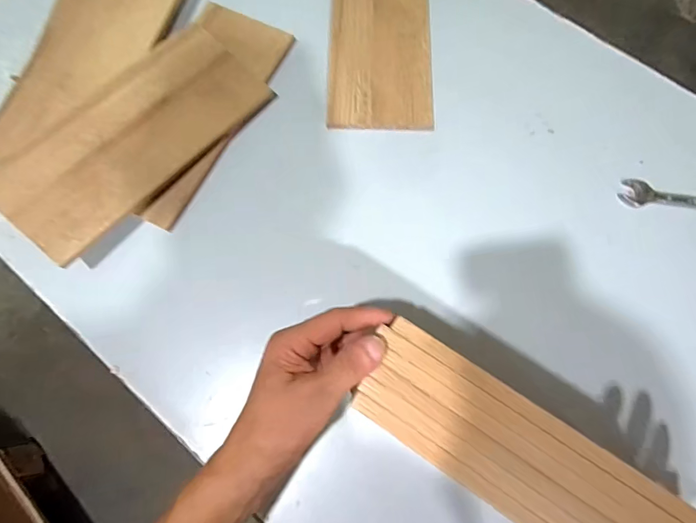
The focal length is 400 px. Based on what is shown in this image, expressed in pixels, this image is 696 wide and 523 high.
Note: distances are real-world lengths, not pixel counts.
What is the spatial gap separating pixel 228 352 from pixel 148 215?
0.587 feet

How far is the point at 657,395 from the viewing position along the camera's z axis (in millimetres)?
407

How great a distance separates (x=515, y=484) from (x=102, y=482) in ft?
4.329

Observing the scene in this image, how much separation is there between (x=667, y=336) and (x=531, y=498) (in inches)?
11.10

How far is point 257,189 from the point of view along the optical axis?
475mm

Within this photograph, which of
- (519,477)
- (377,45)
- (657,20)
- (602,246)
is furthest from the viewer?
(657,20)

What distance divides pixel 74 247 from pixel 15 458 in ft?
3.600

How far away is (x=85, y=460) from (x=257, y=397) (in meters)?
1.295

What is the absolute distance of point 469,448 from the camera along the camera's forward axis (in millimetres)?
277

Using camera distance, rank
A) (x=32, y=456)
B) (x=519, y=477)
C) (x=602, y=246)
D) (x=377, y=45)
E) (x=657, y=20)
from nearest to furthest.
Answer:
1. (x=519, y=477)
2. (x=602, y=246)
3. (x=377, y=45)
4. (x=32, y=456)
5. (x=657, y=20)

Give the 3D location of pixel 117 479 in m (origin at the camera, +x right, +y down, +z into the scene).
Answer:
(-0.663, 0.624, 1.208)

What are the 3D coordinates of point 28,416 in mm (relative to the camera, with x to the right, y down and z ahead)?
(-956, 462, 1257)

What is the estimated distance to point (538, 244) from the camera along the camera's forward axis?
45.6 centimetres

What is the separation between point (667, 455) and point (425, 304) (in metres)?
0.273

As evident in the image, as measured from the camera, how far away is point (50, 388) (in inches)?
50.22

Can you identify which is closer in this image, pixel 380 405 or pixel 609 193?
pixel 380 405

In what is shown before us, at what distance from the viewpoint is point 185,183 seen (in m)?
0.462

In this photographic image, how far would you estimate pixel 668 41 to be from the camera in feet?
5.025

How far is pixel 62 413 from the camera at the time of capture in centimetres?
126.4

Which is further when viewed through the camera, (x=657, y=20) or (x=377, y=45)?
(x=657, y=20)

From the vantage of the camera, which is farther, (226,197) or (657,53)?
(657,53)

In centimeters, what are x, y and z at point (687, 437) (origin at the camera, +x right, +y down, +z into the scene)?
(34.1, 17.6, 39.9)

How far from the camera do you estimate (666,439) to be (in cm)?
39.5
